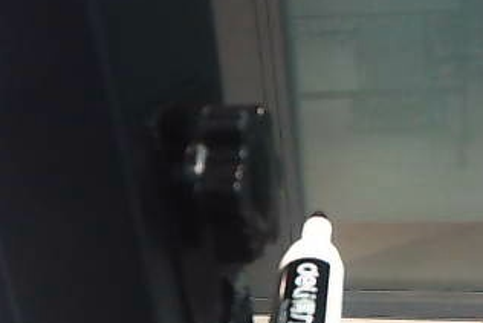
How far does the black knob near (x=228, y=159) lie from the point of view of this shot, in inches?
3.9 in
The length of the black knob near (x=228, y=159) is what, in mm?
24 mm
